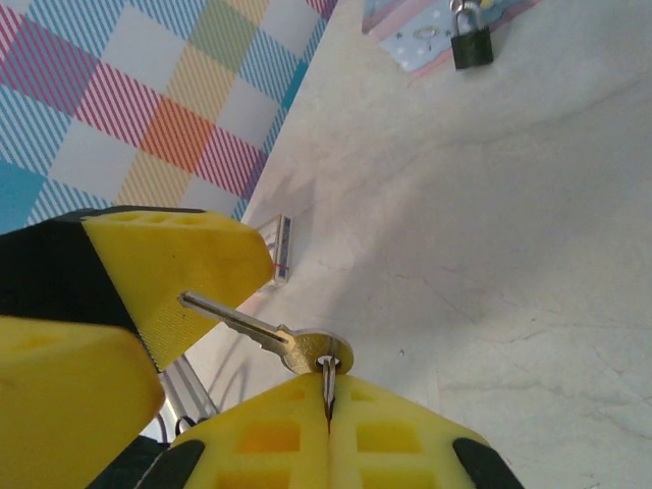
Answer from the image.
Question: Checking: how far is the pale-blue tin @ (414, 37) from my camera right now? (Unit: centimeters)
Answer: Roughly 36.2 cm from the viewpoint.

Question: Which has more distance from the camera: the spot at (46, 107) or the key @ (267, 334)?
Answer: the spot at (46, 107)

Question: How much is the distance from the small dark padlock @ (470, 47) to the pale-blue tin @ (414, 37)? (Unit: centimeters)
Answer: Roughly 5.6 cm.

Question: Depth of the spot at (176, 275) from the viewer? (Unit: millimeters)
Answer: Around 127 mm.

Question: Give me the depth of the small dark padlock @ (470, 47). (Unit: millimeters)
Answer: Roughly 330 mm.

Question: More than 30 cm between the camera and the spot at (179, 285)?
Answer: No.

